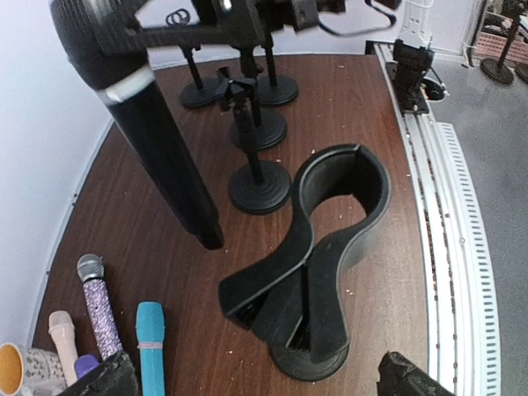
Which way would a fan aimed from the mug at the teal microphone push the air, right or left as seen by the camera?
right
Sweeping the teal microphone farther from the mug: fingers go on which side of the teal microphone, left or right, in the camera view?
left
Rotating the picture 90 degrees counterclockwise, which would sit farther right, the teal microphone or the mug?
the mug
